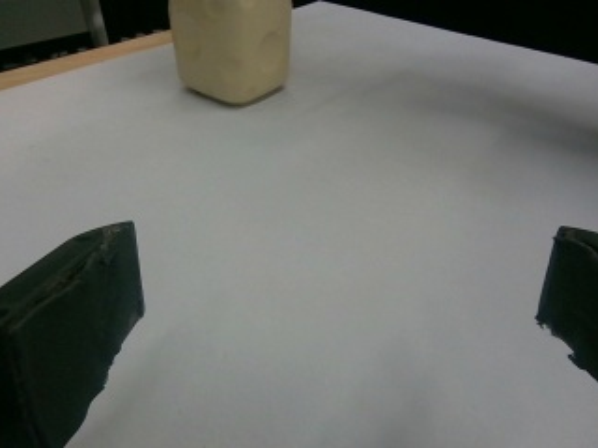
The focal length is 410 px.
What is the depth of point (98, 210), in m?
0.241
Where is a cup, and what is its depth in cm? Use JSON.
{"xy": [230, 47], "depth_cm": 31.7}
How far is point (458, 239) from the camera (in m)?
0.240
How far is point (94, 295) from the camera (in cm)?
7.1
